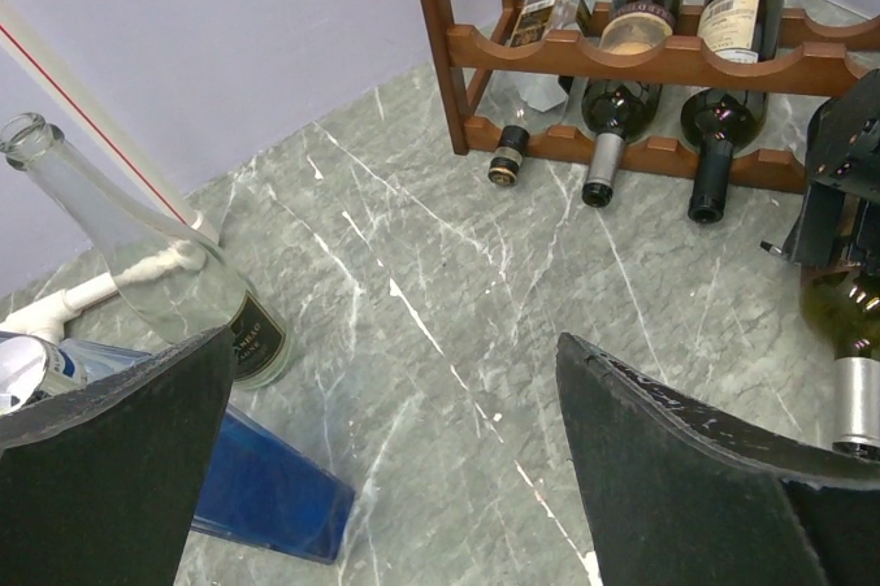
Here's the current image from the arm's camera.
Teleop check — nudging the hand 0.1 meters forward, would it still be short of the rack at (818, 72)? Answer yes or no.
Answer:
yes
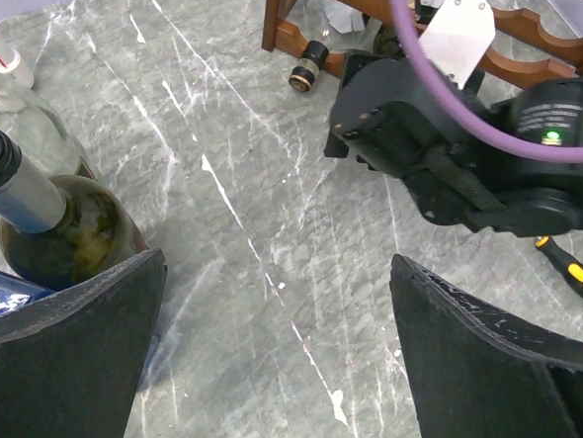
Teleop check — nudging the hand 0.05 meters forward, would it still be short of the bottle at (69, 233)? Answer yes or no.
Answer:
yes
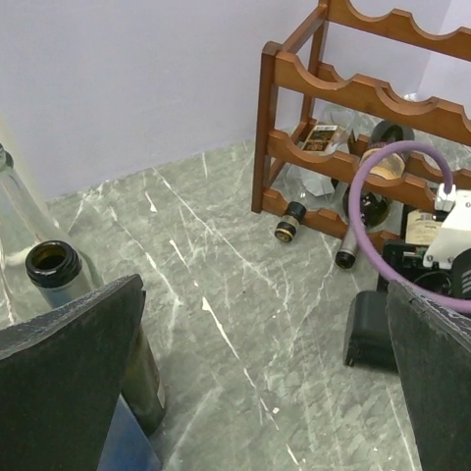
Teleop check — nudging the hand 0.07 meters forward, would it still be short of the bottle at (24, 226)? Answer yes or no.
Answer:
yes
